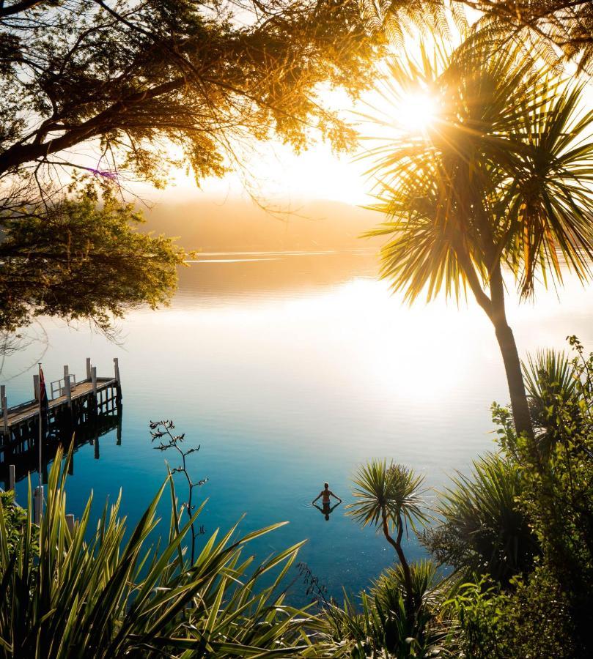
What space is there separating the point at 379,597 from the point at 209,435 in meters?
22.2

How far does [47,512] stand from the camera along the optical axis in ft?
12.0

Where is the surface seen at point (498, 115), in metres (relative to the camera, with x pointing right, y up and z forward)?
(2.69, 2.86, 7.44)

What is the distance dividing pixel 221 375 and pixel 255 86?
113ft

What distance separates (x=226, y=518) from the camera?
808 inches

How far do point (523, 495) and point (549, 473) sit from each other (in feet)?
0.80

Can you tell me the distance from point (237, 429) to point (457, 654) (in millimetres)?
25294

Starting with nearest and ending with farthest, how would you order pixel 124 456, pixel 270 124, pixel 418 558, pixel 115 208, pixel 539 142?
1. pixel 270 124
2. pixel 539 142
3. pixel 115 208
4. pixel 418 558
5. pixel 124 456

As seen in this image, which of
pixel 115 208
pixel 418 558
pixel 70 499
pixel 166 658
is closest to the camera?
pixel 166 658

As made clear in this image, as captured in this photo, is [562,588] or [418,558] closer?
[562,588]

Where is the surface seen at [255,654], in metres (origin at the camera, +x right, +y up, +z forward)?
(-0.22, -1.71, 2.93)

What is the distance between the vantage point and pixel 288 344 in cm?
4812

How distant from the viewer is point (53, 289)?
9914 millimetres

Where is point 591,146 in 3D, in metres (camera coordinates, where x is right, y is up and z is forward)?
(3.81, 2.37, 7.19)

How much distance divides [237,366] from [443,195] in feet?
114

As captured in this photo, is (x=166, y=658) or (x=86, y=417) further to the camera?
(x=86, y=417)

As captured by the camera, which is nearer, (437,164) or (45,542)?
(45,542)

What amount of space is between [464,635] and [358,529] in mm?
16743

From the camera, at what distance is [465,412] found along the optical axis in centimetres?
3144

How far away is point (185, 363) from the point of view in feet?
137

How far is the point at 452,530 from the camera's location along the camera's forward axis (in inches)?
294

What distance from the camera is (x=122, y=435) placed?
97.2ft

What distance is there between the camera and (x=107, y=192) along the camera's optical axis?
8.35 m
